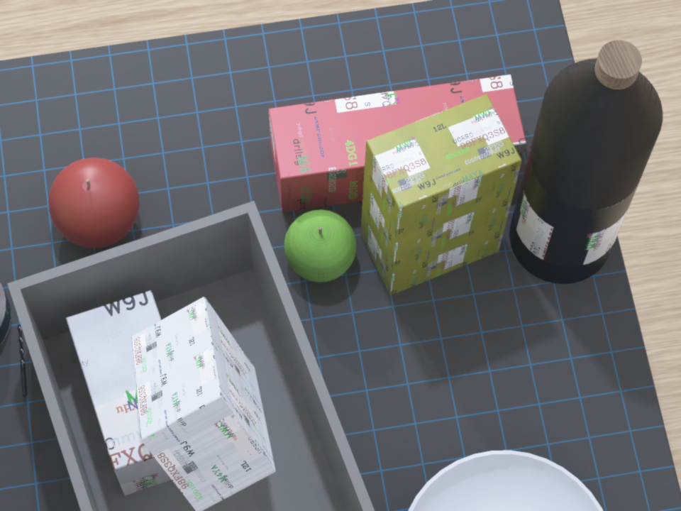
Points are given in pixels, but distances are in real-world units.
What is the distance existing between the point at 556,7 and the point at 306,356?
45.2 centimetres

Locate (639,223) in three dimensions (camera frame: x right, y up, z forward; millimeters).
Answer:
(371, 39, 2129)

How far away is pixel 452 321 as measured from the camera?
1433mm

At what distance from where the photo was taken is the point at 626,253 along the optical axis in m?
2.114

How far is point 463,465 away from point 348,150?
275 millimetres

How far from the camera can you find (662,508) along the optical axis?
4.510ft

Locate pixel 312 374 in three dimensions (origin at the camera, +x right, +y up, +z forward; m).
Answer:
(-0.021, -0.089, 1.288)

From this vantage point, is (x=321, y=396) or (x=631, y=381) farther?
(x=631, y=381)

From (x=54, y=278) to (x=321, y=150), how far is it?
0.249 m

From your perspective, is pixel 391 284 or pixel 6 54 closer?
pixel 391 284

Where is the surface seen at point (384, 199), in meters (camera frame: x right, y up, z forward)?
(0.034, 0.043, 1.311)

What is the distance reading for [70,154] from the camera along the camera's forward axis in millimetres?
1487

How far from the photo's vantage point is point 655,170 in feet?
7.077

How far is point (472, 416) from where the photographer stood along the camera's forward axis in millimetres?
1402

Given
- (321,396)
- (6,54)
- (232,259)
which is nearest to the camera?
(321,396)

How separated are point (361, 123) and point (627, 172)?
0.263m

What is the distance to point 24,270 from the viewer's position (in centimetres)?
144.6

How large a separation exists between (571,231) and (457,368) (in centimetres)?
15.9

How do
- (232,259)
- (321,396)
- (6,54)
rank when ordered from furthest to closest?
(6,54) → (232,259) → (321,396)

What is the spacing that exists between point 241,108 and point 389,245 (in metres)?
0.227

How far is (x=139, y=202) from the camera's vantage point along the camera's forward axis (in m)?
1.434

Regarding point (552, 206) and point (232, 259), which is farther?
point (232, 259)

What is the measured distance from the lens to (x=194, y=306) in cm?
126.6
